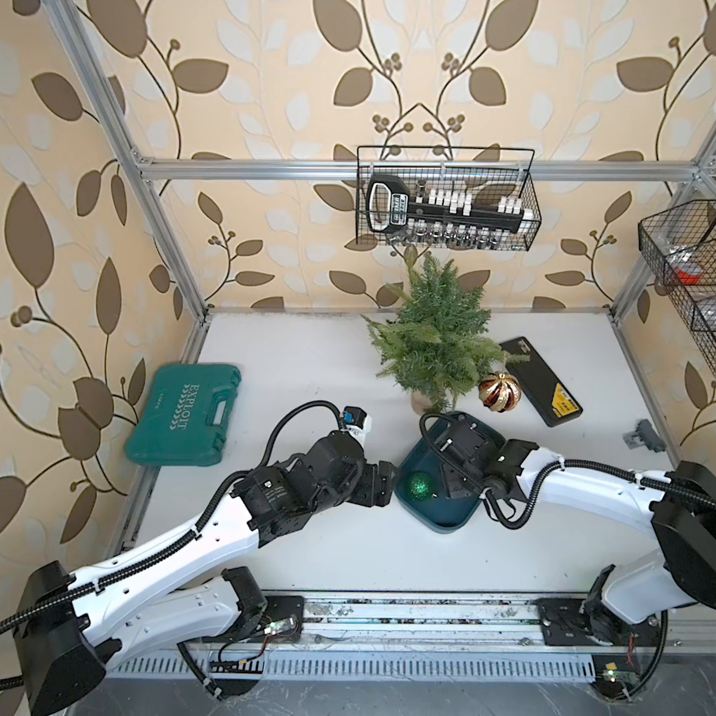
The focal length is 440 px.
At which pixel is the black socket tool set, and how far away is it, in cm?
(395, 205), 86.0 cm
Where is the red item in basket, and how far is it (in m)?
(683, 278), 0.832 m
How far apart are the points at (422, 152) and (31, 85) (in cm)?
67.9
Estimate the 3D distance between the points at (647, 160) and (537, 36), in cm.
36.5
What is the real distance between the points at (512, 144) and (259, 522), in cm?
85.6
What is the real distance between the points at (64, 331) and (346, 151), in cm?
63.6
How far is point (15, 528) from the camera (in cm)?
65.0
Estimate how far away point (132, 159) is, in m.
0.910
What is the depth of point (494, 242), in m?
0.900
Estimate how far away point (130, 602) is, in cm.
42.9
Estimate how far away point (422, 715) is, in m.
0.677
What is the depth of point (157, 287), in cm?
107.1
